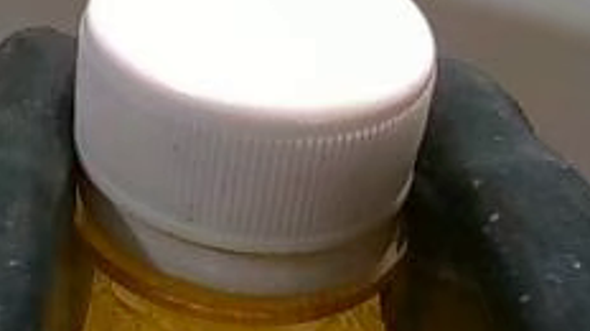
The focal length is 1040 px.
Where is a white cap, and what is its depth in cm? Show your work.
Position in the image: (258, 72)
Endpoints: (79, 73), (423, 116)
Size in the image = √((423 - 79)² + (116 - 73)²) = 347 px
Physical size ≈ 2.5 cm
Depth = focal length · physical size / size in the image = 1040 · 2.5 / 347 = 7.5 cm
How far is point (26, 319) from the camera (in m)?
0.06
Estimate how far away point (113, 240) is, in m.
0.08
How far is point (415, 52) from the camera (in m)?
0.08
